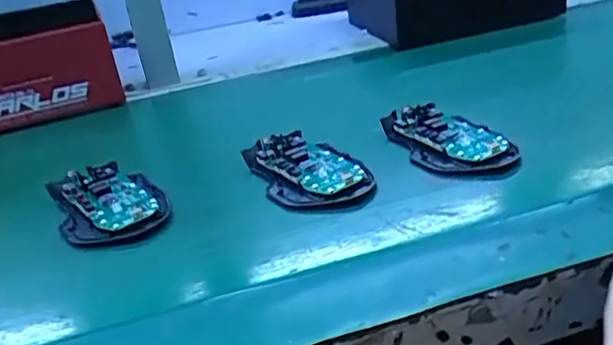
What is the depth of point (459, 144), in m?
0.445
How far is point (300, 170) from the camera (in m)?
0.425
